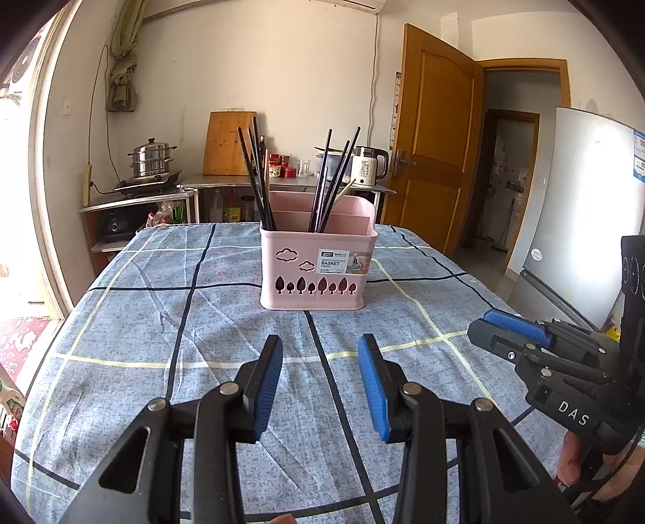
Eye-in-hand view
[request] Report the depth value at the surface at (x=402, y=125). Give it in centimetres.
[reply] 125.8 centimetres
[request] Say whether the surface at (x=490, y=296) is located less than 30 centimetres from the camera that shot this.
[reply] No
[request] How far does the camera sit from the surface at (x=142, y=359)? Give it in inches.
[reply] 8.3 inches
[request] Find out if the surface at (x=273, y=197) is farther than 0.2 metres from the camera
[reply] Yes
